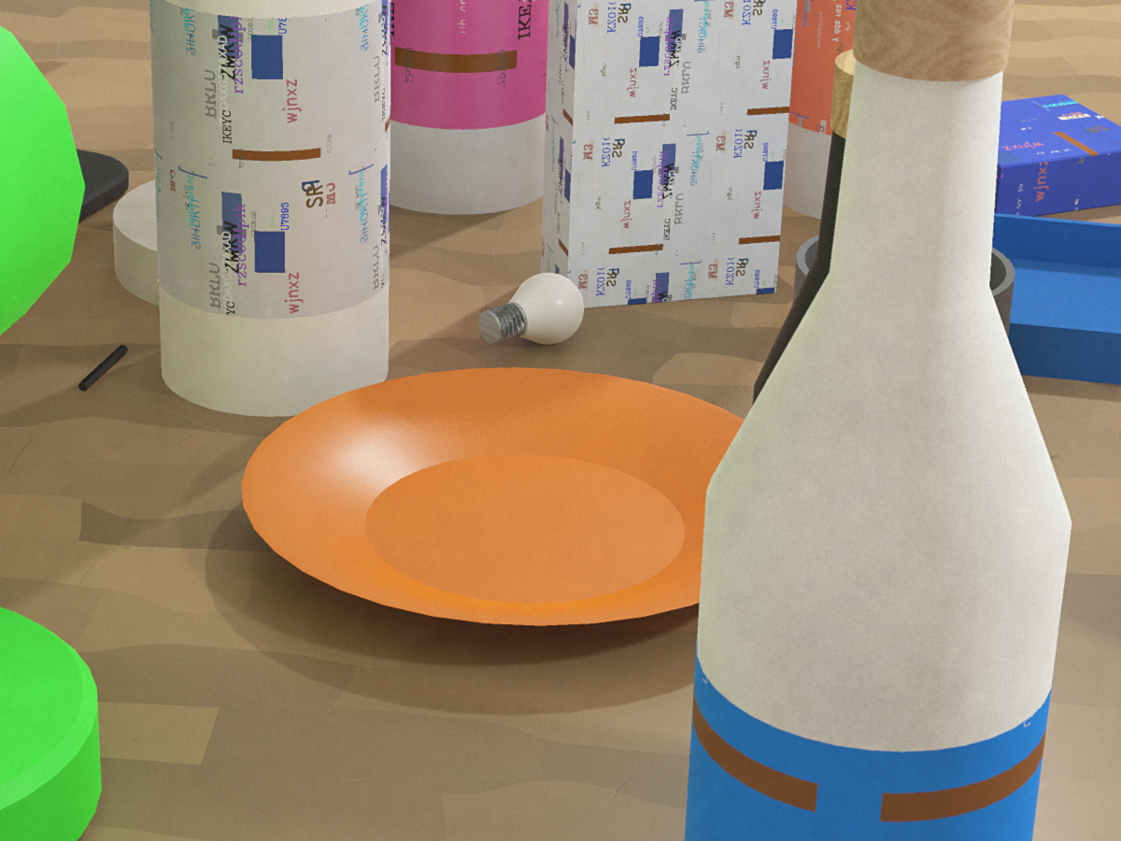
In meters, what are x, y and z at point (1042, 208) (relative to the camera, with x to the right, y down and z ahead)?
(0.218, -0.096, 1.253)

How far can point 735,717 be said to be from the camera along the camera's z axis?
573 millimetres

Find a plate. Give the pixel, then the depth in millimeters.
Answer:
[496,494], 977 millimeters

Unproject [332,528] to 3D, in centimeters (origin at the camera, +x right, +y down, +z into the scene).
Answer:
(-7.8, 3.7, 93.9)

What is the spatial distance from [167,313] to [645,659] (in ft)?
0.868

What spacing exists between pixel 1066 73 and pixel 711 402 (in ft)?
1.535

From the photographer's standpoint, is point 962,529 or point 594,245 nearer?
point 962,529

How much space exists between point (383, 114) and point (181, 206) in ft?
0.268

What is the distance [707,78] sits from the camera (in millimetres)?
1111

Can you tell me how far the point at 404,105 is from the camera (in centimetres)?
121.7

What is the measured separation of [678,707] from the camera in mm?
859

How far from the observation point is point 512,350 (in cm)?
110.0

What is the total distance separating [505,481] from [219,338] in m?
0.126

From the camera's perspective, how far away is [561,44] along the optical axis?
3.637 ft

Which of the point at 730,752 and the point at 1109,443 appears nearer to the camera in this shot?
the point at 730,752

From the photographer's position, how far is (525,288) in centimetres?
109.5

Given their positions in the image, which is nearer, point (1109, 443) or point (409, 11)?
point (1109, 443)

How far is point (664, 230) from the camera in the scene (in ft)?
3.723
